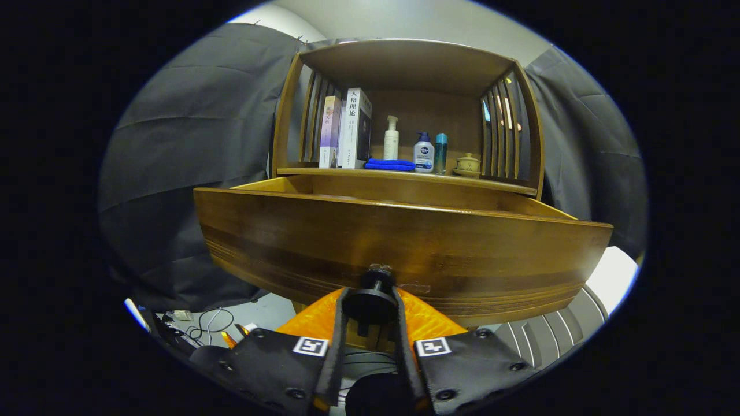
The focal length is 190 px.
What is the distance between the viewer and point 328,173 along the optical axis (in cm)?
32.9

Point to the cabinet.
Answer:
[523,115]

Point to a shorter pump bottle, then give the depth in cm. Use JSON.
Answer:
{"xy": [424, 153], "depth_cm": 49.4}

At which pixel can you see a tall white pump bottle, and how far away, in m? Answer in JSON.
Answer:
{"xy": [391, 137], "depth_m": 0.506}

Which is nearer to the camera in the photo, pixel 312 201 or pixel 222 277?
pixel 312 201

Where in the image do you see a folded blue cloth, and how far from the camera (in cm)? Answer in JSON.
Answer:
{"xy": [389, 162], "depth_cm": 47.5}

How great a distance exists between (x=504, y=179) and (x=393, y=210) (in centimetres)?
42.5

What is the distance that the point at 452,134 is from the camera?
563 millimetres

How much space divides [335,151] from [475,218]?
1.452 ft

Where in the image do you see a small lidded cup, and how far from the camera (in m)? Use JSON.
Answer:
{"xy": [467, 164], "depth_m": 0.495}

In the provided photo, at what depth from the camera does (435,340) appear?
6.3 centimetres

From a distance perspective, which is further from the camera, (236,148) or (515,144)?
(236,148)

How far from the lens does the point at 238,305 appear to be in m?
0.74

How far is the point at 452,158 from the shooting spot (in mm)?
587

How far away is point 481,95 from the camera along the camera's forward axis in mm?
453

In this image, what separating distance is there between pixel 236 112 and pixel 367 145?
2.385 feet

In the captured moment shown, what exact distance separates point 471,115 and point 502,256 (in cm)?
65.8

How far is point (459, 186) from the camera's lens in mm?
329

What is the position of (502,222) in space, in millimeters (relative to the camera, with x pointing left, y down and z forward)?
(-88, 6, 109)

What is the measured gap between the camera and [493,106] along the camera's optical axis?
404 mm

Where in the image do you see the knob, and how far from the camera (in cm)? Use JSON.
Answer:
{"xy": [372, 303], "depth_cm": 10.8}

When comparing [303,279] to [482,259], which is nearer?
[482,259]

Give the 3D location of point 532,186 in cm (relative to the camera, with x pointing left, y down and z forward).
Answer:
(-30.6, -6.5, 26.7)
